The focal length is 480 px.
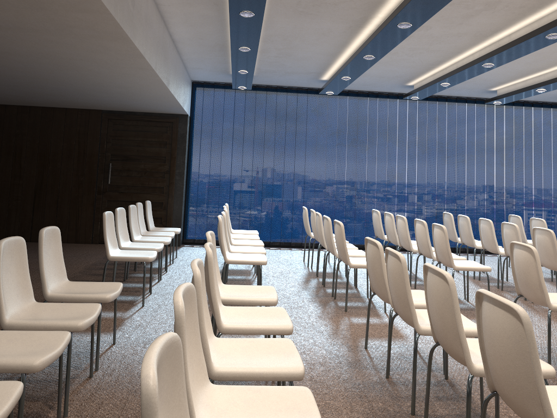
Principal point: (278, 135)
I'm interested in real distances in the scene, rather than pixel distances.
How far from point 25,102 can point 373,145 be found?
6.49 metres

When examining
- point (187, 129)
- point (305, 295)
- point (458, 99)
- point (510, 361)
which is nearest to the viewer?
point (510, 361)

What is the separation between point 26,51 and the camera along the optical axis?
4.73 m

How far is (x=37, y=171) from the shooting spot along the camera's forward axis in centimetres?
867

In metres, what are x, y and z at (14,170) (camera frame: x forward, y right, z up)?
(8.64, -4.79, -0.63)

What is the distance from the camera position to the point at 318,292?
5.67 meters

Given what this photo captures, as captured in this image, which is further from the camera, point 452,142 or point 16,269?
point 452,142

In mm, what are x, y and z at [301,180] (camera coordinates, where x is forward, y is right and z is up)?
(9329, 452, -893)

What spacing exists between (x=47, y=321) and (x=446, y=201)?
830 centimetres

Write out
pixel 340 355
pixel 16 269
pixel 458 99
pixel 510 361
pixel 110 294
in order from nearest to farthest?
pixel 510 361, pixel 16 269, pixel 110 294, pixel 340 355, pixel 458 99

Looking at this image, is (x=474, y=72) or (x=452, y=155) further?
(x=452, y=155)

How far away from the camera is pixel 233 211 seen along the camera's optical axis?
9.15 m

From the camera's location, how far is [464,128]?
9.72 m

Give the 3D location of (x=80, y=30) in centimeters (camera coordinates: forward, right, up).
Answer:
(393, -164, 86)

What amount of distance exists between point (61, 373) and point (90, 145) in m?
6.80

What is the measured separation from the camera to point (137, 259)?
4791 mm

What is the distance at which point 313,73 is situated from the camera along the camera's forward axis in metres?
8.23

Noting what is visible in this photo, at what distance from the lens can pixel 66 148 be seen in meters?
8.75

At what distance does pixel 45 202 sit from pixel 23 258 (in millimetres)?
6270

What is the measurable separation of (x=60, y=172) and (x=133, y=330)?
5542mm

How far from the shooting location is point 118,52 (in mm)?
4594

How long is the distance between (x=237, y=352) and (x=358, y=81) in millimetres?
6868

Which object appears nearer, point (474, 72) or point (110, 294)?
point (110, 294)
